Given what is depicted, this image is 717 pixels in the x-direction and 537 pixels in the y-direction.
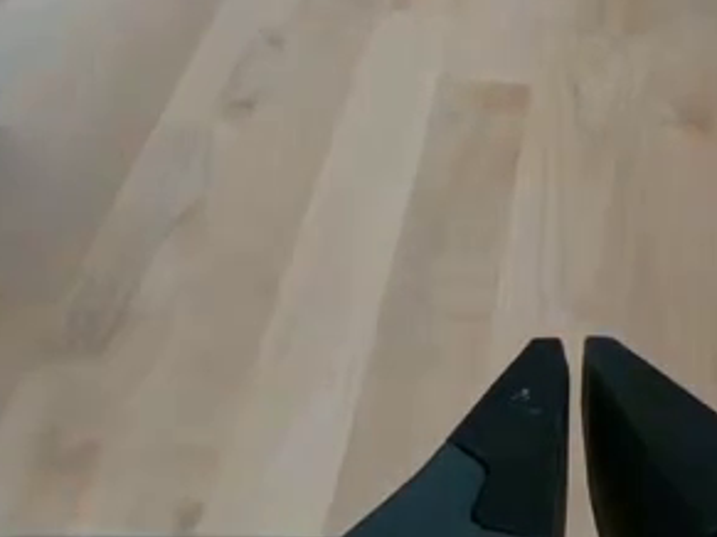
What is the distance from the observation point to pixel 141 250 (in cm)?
38.9

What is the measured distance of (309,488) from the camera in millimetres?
312

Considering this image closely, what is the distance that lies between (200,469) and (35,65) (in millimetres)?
268

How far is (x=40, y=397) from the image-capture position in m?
0.353

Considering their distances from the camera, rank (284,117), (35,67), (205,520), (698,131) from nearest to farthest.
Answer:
1. (205,520)
2. (698,131)
3. (284,117)
4. (35,67)

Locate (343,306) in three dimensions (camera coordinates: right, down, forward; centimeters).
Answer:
(-0.5, 1.6, 35.4)

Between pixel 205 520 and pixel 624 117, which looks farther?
pixel 624 117

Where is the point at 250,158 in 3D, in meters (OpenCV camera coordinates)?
(-0.052, -0.055, 0.410)

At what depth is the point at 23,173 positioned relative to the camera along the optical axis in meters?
0.426

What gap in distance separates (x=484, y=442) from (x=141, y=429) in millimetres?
285

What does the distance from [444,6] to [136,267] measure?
0.224m

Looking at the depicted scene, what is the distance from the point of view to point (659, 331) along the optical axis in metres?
0.321

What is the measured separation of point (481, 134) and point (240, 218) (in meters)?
0.124

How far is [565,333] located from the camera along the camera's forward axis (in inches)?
12.92

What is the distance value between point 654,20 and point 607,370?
0.394 m

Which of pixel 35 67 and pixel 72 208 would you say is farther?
pixel 35 67

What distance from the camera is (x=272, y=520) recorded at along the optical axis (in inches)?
12.11

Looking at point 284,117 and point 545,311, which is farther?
point 284,117

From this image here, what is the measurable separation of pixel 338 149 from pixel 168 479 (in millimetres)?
174

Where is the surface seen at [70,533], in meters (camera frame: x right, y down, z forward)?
(-0.104, 0.097, 0.319)

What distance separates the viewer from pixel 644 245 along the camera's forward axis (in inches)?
13.62

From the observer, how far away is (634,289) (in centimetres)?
33.5

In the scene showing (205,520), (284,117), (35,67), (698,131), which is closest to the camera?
(205,520)
